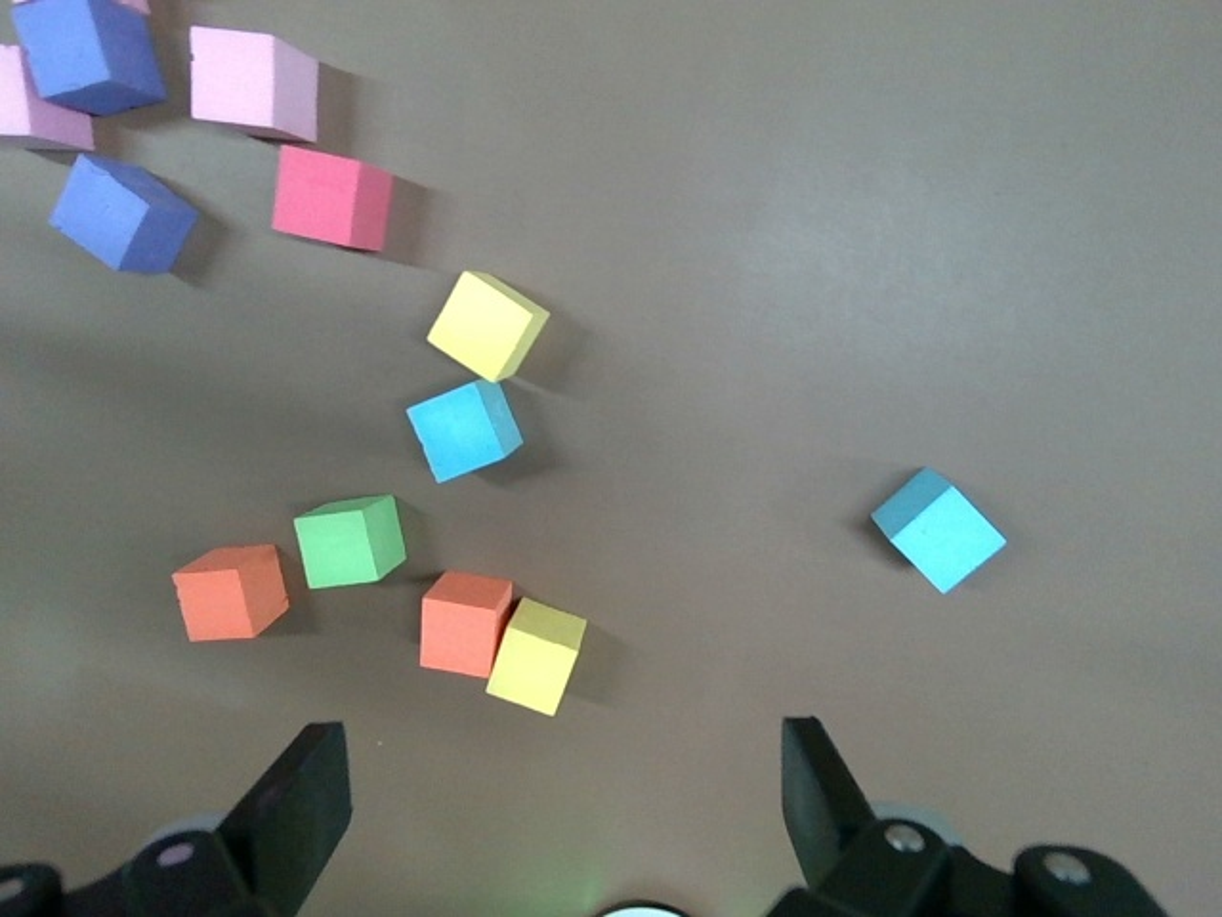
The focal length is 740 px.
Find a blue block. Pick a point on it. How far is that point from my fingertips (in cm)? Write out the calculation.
Where the fingertips would meet: at (566, 730), depth ≈ 16.4 cm
Blue block: at (464, 425), depth ≈ 55.4 cm
Ahead = object depth − fingertip depth = 55.4 − 16.4 = 39.0 cm
Right of the fingertips ≈ -10.2 cm
Down from the fingertips ≈ -8.7 cm
Straight-line distance = √(ahead² + right² + down²) = √(39.0² + (-10.2)² + (-8.7)²) = 41.2 cm
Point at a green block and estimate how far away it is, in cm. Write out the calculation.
Location: (350, 539)
Edges: (302, 553), (401, 531)
Size in the image = √((401 − 302)² + (553 − 531)²) = 101 px
Real size ≈ 8.0 cm
Depth = focal length × real size / size in the image = 740 × 8.0 / 101 = 58.6 cm
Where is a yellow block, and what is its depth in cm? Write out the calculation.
Location: (541, 644)
Edges: (519, 704), (554, 607)
Size in the image = √((554 − 519)² + (704 − 607)²) = 103 px
Real size ≈ 8.3 cm
Depth = focal length × real size / size in the image = 740 × 8.3 / 103 = 59.6 cm
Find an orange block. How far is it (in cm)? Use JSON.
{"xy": [231, 591], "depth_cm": 60.1}
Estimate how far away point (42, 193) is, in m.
0.614
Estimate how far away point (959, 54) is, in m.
0.515
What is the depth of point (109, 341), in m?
0.635
